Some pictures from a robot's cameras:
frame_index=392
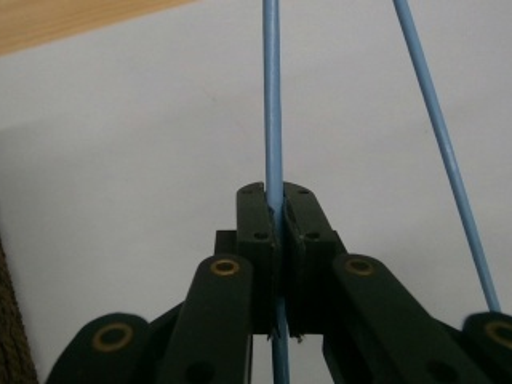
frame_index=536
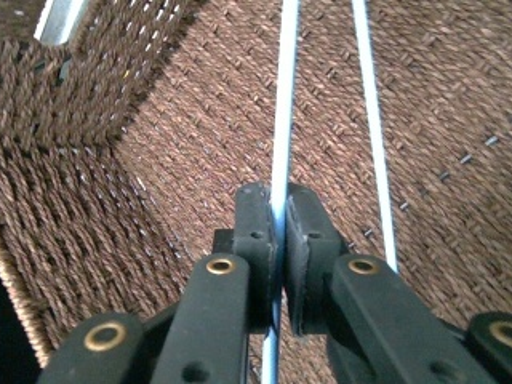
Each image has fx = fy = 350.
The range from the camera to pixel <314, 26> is 7.6 inches.
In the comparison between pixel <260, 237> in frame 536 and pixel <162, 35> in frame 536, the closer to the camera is pixel <260, 237> in frame 536.
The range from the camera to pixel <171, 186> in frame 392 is 9.4 inches.
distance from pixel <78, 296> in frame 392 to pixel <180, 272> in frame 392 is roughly 2.5 inches
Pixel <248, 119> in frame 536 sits 8.8 inches from the camera.
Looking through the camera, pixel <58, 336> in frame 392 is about 7.9 inches away.
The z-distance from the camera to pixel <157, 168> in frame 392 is 9.5 inches.
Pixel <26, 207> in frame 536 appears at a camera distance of 8.0 inches.
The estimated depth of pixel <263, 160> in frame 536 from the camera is 8.8 inches.
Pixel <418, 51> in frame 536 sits 6.7 inches from the camera.
